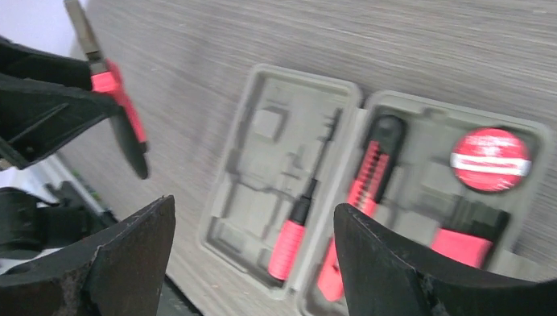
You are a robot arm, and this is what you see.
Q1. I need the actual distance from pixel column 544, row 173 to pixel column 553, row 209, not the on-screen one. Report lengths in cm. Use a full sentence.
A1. As the crow flies, pixel column 544, row 173 to pixel column 553, row 209 is 2.4 cm.

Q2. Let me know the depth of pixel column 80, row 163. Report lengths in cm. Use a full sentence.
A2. Looking through the camera, pixel column 80, row 163 is about 56.9 cm away.

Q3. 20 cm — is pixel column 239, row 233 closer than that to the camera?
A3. Nope

